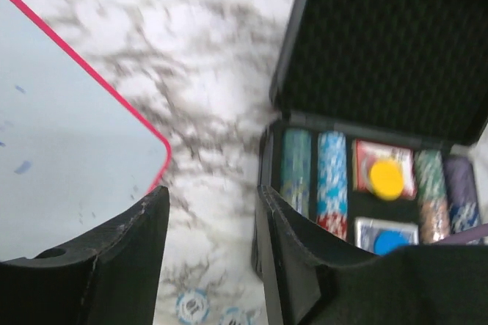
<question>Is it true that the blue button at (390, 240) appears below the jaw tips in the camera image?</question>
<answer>Yes.</answer>
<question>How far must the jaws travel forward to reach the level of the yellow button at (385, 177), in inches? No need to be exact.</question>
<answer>6in.</answer>
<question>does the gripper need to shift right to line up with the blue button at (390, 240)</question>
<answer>Yes</answer>
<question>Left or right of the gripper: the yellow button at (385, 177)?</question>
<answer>Right.</answer>
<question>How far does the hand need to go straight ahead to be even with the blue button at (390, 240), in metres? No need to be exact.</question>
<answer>Still 0.09m.</answer>
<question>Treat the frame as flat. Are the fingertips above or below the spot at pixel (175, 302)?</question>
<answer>In the frame, the fingertips are above the spot at pixel (175, 302).</answer>
